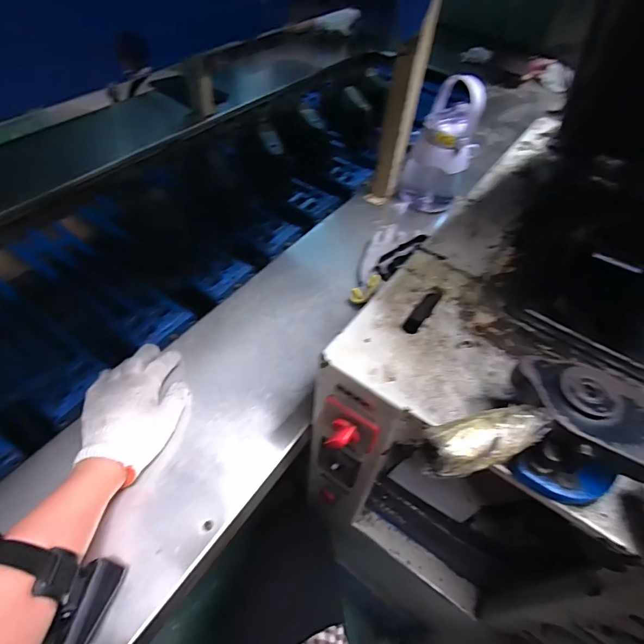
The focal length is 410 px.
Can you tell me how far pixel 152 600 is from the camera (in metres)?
0.39

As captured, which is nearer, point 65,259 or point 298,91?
point 65,259

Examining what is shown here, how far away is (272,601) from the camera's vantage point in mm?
741

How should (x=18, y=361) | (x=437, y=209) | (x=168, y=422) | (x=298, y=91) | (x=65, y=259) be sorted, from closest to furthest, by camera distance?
(x=168, y=422) → (x=18, y=361) → (x=65, y=259) → (x=437, y=209) → (x=298, y=91)

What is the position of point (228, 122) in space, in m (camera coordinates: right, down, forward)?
(-0.239, -0.511, 1.040)

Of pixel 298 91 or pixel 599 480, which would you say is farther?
pixel 298 91

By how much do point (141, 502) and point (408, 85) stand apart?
72.2 centimetres

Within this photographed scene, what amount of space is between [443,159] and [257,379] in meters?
0.53

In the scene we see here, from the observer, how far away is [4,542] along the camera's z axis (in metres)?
0.32

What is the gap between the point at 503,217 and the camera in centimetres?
55.2

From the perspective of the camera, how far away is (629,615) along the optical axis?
342mm

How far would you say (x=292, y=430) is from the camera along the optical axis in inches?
19.94

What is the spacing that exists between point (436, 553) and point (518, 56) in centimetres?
149.6

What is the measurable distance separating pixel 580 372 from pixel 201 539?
1.279 feet

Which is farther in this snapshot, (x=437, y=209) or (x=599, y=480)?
(x=437, y=209)

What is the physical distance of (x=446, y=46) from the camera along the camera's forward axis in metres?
1.55

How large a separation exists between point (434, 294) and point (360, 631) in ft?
2.92

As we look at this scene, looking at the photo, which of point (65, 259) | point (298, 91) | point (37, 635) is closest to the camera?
point (37, 635)

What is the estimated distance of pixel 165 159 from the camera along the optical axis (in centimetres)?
90.7

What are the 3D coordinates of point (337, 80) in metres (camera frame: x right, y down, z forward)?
(0.049, -0.766, 1.284)

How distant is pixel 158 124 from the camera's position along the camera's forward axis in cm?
106.4

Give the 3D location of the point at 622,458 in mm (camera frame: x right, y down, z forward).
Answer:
(201, 91, 271)

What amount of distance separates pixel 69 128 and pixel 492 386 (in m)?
1.16
